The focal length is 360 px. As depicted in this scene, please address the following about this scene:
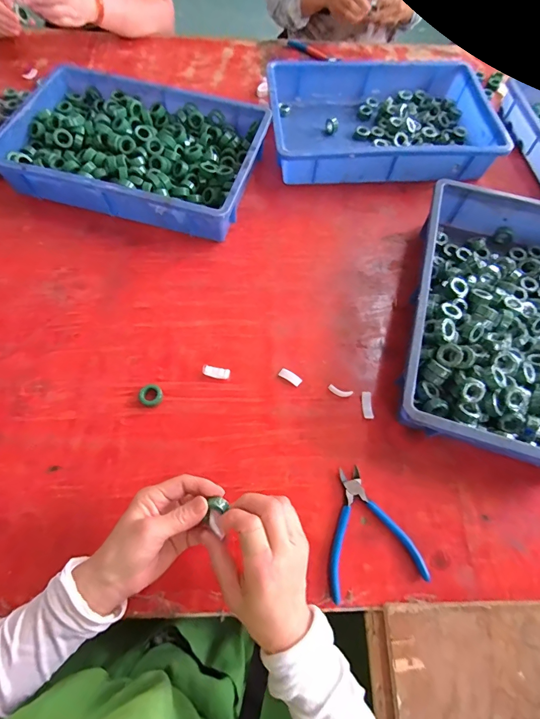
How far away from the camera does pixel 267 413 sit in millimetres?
505

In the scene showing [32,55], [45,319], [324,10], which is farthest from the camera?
[324,10]

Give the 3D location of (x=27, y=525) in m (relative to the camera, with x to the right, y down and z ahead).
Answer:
(-0.296, 0.203, 0.437)

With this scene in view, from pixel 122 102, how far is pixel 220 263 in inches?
14.82

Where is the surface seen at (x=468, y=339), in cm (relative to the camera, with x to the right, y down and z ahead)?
(27.4, -2.8, 49.4)

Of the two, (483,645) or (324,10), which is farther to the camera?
(324,10)

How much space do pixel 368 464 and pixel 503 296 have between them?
0.324 meters

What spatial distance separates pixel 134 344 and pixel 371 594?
45.9 centimetres

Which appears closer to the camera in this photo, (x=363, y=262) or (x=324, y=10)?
(x=363, y=262)

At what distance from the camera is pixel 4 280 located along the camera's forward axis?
0.583m

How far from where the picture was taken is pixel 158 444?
0.488m

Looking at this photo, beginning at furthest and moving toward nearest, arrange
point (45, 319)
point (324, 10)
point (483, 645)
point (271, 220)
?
point (324, 10) → point (271, 220) → point (45, 319) → point (483, 645)

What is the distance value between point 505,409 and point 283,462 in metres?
0.294

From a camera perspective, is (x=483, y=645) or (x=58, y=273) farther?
(x=58, y=273)

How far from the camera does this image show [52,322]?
0.563 meters

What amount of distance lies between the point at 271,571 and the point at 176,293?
44.1 centimetres

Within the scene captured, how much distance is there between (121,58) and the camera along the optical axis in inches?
34.48

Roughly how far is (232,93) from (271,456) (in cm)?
80.9

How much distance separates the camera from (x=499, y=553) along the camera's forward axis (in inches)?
17.76

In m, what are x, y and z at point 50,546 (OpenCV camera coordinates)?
(-0.263, 0.225, 0.429)

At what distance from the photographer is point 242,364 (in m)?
0.539

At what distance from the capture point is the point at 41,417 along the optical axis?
1.605 ft

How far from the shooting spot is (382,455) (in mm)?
495
